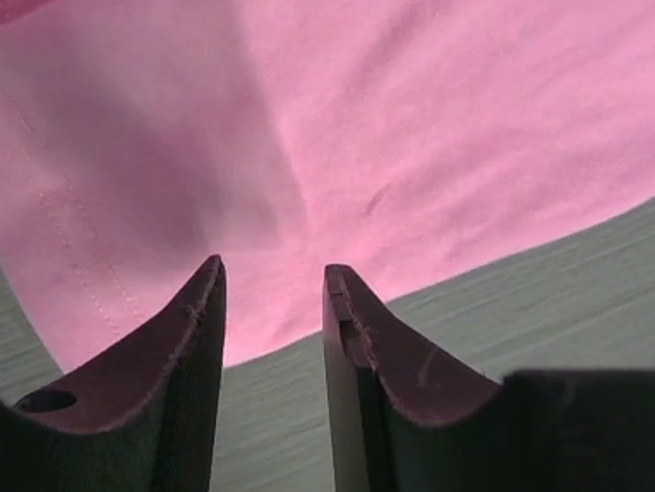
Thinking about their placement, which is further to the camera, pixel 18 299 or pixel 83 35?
pixel 18 299

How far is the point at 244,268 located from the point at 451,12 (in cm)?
7.7

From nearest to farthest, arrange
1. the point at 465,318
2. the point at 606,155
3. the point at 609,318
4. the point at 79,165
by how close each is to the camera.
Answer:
the point at 79,165 < the point at 606,155 < the point at 465,318 < the point at 609,318

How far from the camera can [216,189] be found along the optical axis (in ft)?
0.479

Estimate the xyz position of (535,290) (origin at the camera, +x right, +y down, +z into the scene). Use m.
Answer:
(0.069, 0.014, 0.228)

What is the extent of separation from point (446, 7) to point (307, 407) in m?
0.144

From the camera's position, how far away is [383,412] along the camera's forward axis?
71 mm

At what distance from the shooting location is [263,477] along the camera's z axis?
25.7 cm

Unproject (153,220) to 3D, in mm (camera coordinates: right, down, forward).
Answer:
(-38, -6, 146)

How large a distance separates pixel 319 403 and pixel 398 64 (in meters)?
0.128

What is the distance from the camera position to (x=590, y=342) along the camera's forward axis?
0.260 m

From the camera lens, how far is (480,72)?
0.159 m

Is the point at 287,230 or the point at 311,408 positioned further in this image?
the point at 311,408

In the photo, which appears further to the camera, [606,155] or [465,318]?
[465,318]

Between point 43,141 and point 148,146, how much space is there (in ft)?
0.065

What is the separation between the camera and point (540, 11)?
0.153m

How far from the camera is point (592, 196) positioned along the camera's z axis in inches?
7.43

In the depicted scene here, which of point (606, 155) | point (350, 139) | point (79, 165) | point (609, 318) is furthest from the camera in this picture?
point (609, 318)

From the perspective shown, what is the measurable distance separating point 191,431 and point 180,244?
0.069m

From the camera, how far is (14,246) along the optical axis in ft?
0.463

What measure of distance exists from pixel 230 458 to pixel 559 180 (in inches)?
5.74

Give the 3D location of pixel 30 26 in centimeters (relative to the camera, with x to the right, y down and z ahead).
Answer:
(-4.9, -3.6, 10.6)

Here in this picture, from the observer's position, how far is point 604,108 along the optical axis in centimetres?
17.8
